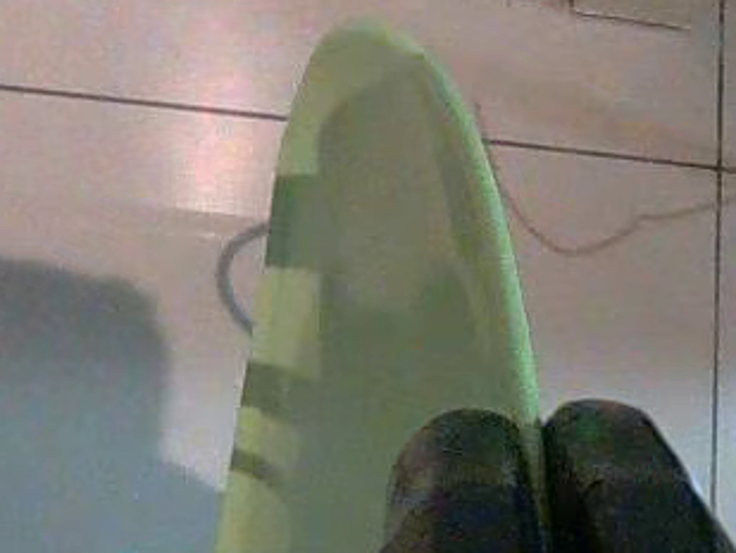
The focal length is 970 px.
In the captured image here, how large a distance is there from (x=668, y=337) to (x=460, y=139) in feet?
1.876

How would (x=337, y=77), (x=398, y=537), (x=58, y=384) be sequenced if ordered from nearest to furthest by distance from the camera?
(x=398, y=537), (x=337, y=77), (x=58, y=384)

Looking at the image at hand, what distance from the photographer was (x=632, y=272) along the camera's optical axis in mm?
657

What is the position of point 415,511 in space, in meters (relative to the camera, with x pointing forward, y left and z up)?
(0.072, -0.004, -0.018)

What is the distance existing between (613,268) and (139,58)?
33.9cm

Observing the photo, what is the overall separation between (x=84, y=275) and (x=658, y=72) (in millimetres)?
412

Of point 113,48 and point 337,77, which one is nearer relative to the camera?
point 337,77

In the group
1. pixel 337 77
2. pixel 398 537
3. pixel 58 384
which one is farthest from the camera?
pixel 58 384

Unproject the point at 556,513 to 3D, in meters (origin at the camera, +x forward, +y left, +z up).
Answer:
(0.079, -0.016, -0.020)

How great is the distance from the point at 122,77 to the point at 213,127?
0.063 m

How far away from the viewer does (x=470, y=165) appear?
0.375 feet

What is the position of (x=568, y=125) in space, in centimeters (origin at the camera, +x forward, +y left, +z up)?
(66.6, -13.8, 10.4)

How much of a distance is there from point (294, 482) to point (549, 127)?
19.61 inches

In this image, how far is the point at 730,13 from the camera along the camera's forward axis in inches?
27.37

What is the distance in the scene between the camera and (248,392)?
0.780 feet

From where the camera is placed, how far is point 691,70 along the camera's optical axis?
26.88 inches

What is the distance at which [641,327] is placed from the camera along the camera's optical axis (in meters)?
0.651

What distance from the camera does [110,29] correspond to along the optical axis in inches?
25.33

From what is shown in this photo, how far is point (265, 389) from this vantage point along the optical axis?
8.97 inches

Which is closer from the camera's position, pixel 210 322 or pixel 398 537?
pixel 398 537

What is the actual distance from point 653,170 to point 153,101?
339mm

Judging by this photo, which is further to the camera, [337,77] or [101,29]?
[101,29]

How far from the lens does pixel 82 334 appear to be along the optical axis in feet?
2.005
